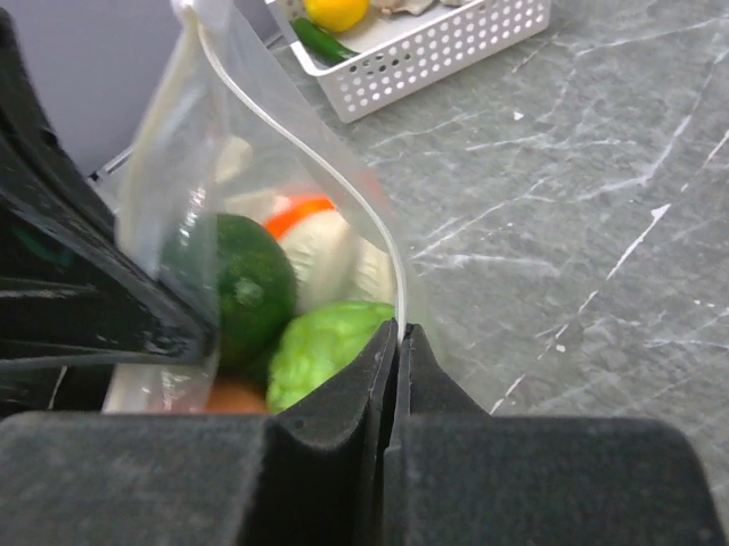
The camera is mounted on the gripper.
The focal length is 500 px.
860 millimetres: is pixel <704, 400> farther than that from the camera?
no
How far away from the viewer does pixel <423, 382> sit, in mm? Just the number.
94
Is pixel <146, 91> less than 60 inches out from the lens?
yes
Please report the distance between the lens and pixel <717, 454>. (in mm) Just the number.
334
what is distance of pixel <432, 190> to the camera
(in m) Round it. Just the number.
0.50
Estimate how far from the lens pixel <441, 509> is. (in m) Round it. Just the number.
0.03
